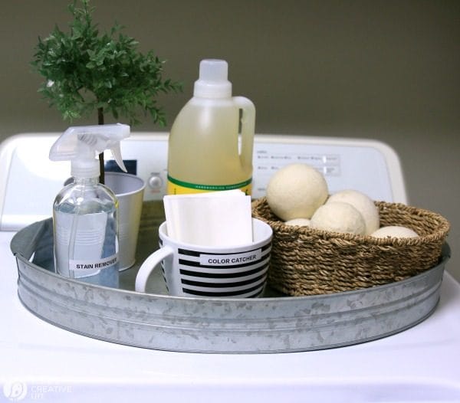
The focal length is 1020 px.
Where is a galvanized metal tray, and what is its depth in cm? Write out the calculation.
Position in the image: (213, 312)
Edges: (20, 290), (425, 318)
Span in the image = √((425 - 20)² + (318 - 290)²) = 406 px
Physical span ≈ 44.0 cm
Distance = focal length · physical span / span in the image = 1020 · 44.0 / 406 = 110.5 cm
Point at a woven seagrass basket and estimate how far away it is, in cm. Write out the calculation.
Position in the image: (350, 251)
Edges: (271, 260), (444, 240)
Span in the image = √((444 - 271)² + (260 - 240)²) = 174 px
Physical span ≈ 19.8 cm
Distance = focal length · physical span / span in the image = 1020 · 19.8 / 174 = 116.1 cm
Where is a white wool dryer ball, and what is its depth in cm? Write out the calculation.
Position in the image: (296, 191)
Edges: (268, 203), (325, 179)
Span in the image = √((325 - 268)² + (203 - 179)²) = 62 px
Physical span ≈ 7.5 cm
Distance = focal length · physical span / span in the image = 1020 · 7.5 / 62 = 123.4 cm
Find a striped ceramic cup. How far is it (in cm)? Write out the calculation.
Position in the image: (211, 266)
Edges: (137, 273), (267, 261)
Span in the image = √((267 - 137)² + (273 - 261)²) = 131 px
Physical span ≈ 14.4 cm
Distance = focal length · physical span / span in the image = 1020 · 14.4 / 131 = 112.1 cm
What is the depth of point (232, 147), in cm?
129.2
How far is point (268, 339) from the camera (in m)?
1.092
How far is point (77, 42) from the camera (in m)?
1.187
